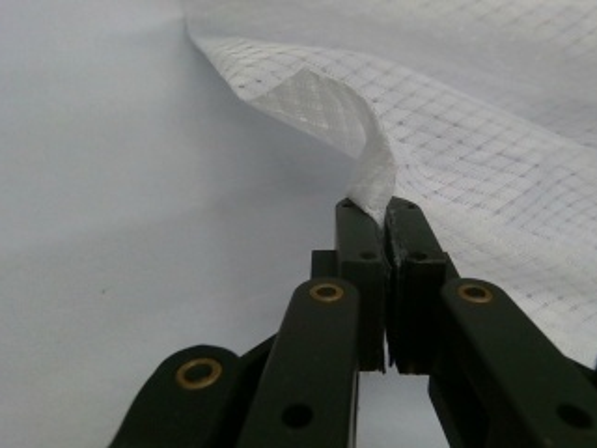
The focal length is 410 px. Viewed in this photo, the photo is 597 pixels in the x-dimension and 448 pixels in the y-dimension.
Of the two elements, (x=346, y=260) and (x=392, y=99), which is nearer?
(x=346, y=260)

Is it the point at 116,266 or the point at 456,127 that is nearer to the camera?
the point at 116,266

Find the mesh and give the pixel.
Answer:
(368,168)

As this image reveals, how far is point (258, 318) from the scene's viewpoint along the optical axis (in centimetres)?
13.7

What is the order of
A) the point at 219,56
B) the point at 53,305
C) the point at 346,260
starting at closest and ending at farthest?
1. the point at 346,260
2. the point at 53,305
3. the point at 219,56

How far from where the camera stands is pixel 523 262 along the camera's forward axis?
0.17m

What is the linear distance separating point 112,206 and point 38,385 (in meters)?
0.06

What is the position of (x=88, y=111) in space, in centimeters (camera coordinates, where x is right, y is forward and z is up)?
(-7.8, 15.7, 4.2)

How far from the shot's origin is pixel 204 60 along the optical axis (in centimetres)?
18.0

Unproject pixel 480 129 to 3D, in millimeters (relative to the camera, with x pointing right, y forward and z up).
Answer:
(86, 184, 45)

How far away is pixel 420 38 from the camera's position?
19.1 centimetres

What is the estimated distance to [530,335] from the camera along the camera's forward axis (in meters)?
0.06

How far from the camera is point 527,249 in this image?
0.570ft

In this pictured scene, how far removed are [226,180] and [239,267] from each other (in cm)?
3.5

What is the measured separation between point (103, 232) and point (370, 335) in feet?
0.32

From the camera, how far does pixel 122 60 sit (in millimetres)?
170

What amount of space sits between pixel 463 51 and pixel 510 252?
4.04 inches

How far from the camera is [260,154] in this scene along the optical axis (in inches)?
6.49
